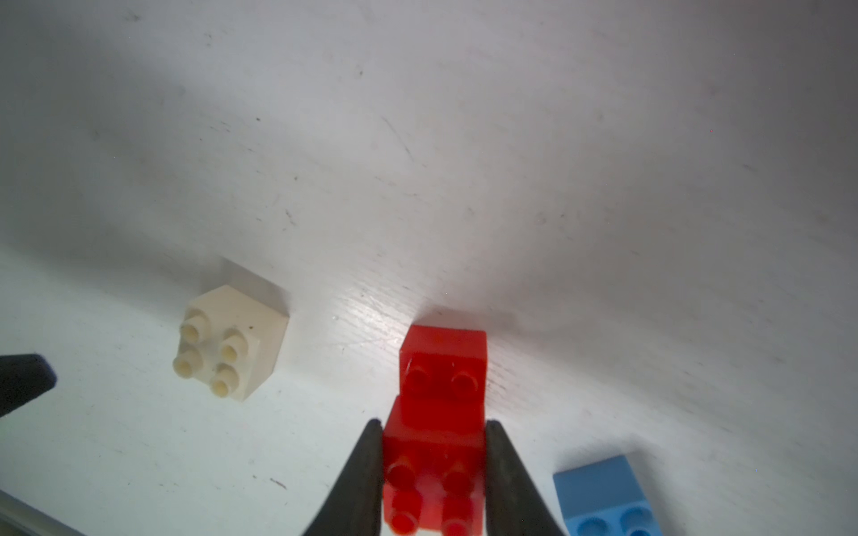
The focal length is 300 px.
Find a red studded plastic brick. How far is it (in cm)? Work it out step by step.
Location: (432, 487)
Endpoints: (384, 430), (485, 431)
Size in the image = sqrt((485 - 384)**2 + (431 - 430)**2) = 101 px
Actual size ~ 2.8 cm
Distance = focal length * actual size / size in the image = 300 * 2.8 / 101 = 8.3 cm
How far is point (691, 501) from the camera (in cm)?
13.0
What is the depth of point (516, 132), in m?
0.098
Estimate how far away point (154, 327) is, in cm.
13.7
